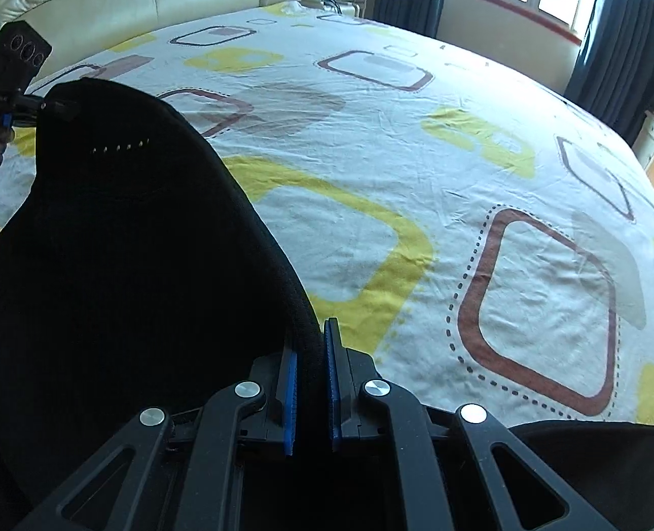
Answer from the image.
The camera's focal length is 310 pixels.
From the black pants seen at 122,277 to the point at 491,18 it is 293.0 cm.
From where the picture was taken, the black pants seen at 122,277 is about 20.3 cm away.
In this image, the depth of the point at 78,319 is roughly 17.6 cm.
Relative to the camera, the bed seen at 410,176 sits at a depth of 33.6 cm.
